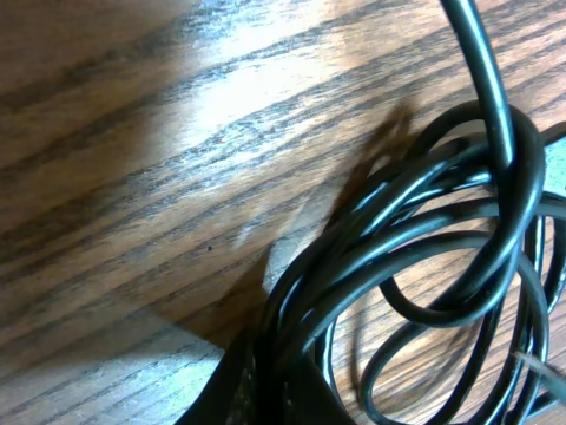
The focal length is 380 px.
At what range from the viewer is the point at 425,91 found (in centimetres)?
8.9

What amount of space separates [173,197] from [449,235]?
0.191 ft

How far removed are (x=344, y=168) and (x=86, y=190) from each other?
5.4cm

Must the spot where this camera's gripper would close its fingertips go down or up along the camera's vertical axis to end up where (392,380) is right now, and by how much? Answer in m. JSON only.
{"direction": "down", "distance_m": 0.025}

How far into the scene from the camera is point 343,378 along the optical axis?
120 millimetres

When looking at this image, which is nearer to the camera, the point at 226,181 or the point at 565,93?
the point at 226,181

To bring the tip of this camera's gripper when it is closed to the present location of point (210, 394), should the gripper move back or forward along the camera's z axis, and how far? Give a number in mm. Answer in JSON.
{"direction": "back", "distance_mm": 33}

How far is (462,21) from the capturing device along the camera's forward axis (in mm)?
64

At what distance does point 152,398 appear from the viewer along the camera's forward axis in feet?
0.30

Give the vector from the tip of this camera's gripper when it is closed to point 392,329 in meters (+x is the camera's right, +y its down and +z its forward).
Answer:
(0.038, 0.003, 0.026)

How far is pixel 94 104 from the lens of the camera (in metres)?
0.06

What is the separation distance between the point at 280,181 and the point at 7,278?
0.05 m

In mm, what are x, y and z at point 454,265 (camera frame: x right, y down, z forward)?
(54, 16, 120)

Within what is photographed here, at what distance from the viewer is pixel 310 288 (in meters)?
0.08

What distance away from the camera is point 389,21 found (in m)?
0.08

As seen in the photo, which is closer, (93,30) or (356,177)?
(93,30)

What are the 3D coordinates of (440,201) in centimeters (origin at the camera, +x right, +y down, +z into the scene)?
(4.1, -0.3, 10.1)

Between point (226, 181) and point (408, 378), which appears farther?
point (408, 378)

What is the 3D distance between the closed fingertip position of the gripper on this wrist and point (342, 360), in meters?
0.03

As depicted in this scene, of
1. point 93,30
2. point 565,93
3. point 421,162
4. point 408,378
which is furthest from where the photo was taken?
point 408,378

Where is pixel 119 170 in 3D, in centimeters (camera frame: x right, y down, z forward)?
(-2.9, -0.7, 6.7)

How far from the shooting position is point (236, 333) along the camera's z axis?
9.4 cm

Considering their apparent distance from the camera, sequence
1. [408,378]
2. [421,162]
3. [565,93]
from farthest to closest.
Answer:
[408,378], [565,93], [421,162]

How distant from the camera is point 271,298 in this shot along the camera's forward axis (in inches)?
3.44

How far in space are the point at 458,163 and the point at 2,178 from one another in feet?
0.27

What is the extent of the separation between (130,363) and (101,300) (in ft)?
0.06

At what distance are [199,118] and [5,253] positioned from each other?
4.1 cm
